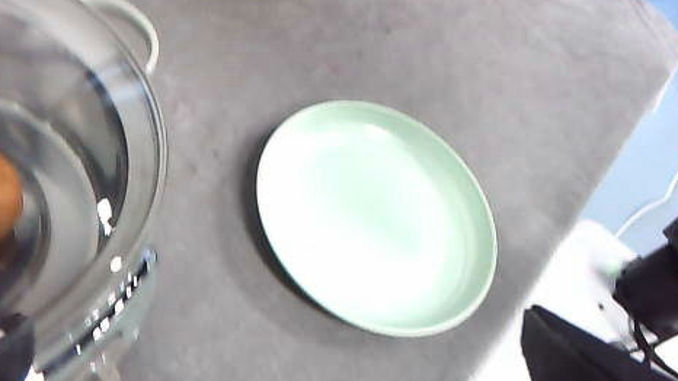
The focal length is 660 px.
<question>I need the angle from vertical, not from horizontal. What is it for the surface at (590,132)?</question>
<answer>approximately 90 deg</answer>
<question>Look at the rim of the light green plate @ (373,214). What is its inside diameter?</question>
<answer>approximately 20 cm</answer>
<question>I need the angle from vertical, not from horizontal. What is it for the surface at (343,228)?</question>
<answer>approximately 89 deg</answer>
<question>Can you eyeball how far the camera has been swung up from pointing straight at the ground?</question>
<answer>approximately 39 deg</answer>
